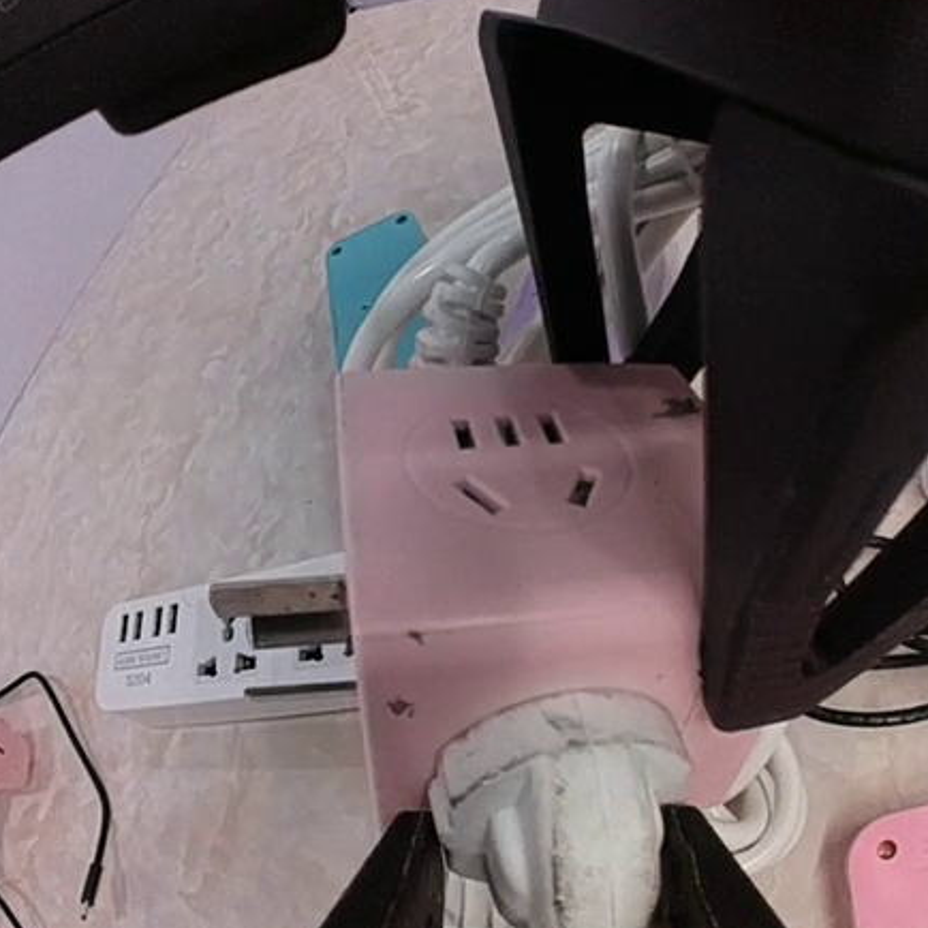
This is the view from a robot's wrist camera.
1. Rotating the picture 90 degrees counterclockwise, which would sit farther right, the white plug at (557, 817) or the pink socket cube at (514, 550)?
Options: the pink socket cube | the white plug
the white plug
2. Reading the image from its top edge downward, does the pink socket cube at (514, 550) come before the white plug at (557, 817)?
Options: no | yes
yes
